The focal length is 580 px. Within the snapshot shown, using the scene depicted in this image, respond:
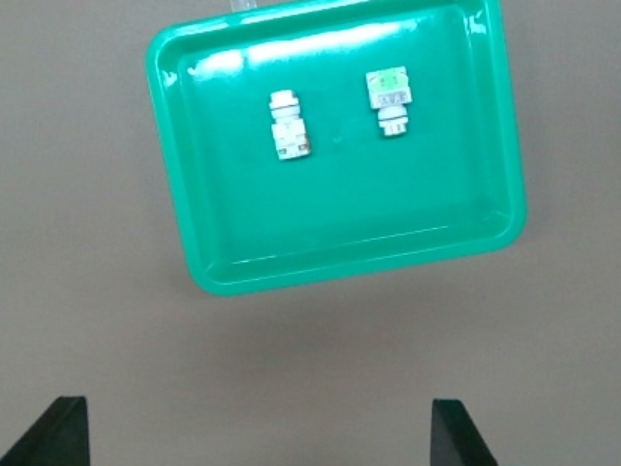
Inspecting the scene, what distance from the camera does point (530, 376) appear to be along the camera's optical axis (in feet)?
2.052

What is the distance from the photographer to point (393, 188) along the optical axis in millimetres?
582

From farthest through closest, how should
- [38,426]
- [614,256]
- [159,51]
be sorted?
[614,256] → [159,51] → [38,426]

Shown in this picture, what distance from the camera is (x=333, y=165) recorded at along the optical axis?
0.577m

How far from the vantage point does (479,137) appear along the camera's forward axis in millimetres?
571

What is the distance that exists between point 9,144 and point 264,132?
257mm

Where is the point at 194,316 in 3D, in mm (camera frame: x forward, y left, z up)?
(610, 121, -87)

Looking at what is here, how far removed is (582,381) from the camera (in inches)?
24.68

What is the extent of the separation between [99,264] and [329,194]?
0.247m

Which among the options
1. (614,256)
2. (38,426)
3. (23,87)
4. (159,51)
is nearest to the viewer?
(38,426)

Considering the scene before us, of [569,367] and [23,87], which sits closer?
[23,87]

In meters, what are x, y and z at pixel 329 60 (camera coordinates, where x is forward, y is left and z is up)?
(0.555, -0.018, 0.168)

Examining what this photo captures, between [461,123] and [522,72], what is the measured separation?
77mm

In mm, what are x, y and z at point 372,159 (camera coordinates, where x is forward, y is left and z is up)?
(576, -62, 74)

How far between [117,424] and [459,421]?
57.7 cm

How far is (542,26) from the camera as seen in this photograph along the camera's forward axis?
0.550 metres

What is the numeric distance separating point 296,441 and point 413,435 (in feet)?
0.412

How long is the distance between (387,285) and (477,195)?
128mm

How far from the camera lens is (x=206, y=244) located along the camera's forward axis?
0.574 meters

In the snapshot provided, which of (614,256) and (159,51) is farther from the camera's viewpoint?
(614,256)

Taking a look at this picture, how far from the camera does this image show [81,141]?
22.47 inches

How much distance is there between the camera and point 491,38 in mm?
524

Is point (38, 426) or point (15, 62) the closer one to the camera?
point (38, 426)
